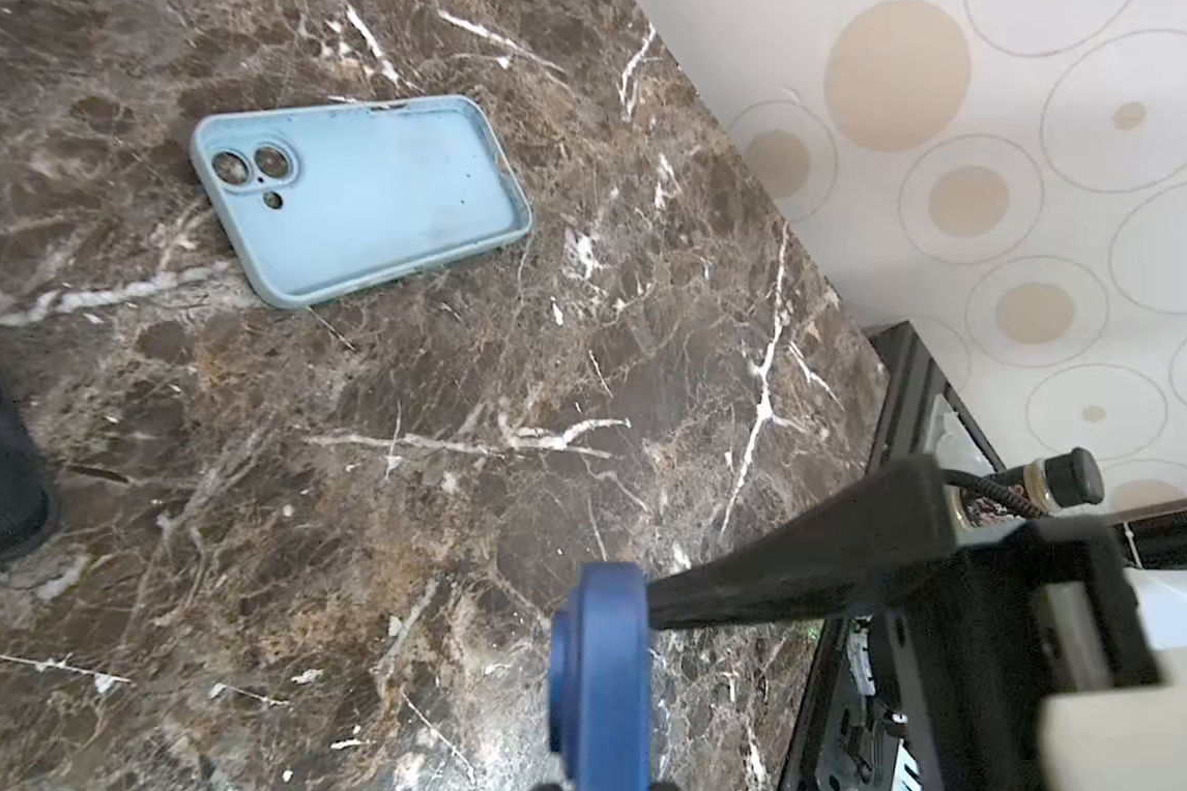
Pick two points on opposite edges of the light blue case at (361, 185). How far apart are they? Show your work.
Actual size ≈ 7.9 cm
Endpoints: (337, 105), (390, 280)
Size in pixels = √((390 − 337)² + (280 − 105)²) = 183 px
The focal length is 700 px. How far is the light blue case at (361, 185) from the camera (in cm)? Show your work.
Distance = focal length × actual size ÷ size in pixels = 700 × 7.9 ÷ 183 = 30.2 cm
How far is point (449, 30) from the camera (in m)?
0.379
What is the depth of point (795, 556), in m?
0.147
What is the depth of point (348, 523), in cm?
27.3
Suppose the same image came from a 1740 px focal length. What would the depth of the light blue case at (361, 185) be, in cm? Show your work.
Distance = focal length × actual size ÷ size in pixels = 1740 × 7.9 ÷ 183 = 75.1 cm
